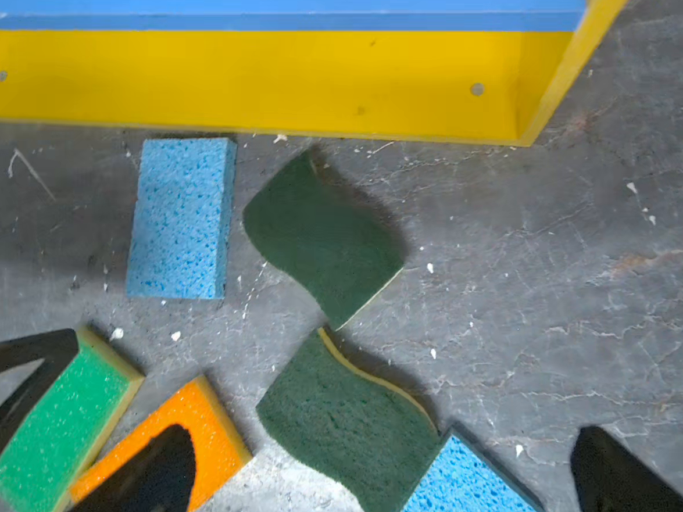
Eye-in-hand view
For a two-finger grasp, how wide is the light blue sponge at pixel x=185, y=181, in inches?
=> About 3.1 inches.
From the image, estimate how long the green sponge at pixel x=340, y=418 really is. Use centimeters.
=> Approximately 11.0 centimeters.
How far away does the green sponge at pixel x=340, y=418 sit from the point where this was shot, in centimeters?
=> Estimated at 25.9 centimeters.
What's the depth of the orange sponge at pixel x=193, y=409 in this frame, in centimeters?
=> Roughly 27.6 centimeters.
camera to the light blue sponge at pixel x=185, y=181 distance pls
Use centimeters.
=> Somewhere near 31.2 centimeters.
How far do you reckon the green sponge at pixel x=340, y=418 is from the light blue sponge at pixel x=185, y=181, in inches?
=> Roughly 8.1 inches.
